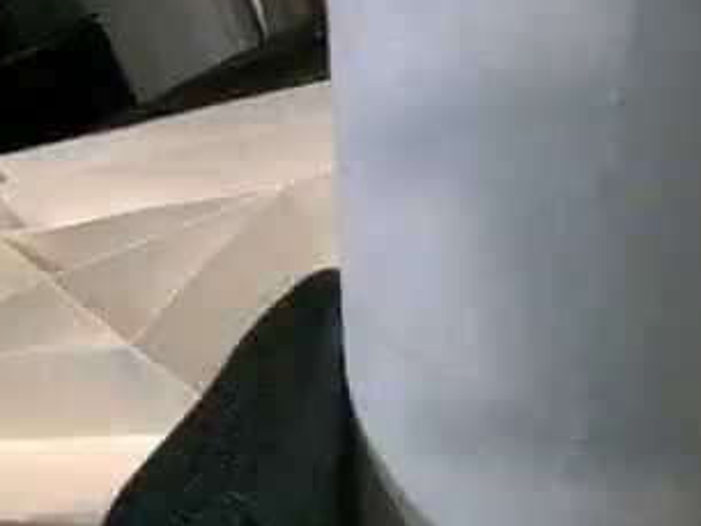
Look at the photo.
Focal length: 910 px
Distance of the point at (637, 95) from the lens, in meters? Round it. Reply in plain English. Estimated at 0.05m.
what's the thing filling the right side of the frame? a smooth, rounded pale grey object
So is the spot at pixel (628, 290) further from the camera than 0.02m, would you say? Yes
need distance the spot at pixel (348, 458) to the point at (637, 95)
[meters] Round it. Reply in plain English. Around 0.04m.
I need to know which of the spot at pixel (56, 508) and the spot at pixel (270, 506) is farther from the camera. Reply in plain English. The spot at pixel (56, 508) is further.
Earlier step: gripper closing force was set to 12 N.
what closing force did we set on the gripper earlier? It was set to 12 N.
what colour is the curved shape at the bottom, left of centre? It's black, or a very dark grey.
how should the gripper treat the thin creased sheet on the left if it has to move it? gently, light pinch at an edge
